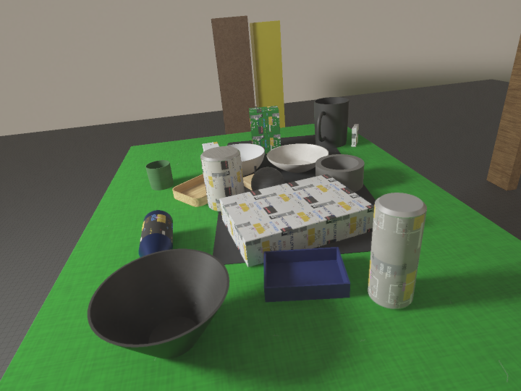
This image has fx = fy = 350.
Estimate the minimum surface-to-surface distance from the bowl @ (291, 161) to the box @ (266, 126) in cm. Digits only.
5.2
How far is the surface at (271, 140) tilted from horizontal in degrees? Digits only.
90
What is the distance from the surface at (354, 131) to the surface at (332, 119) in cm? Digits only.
7.1
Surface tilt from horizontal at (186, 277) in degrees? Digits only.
58
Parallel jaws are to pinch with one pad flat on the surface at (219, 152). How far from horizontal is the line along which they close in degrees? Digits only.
90
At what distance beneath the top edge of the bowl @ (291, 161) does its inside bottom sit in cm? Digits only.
3.1
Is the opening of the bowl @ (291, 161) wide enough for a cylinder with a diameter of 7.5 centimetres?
yes
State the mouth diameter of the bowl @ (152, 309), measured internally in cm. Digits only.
14.3
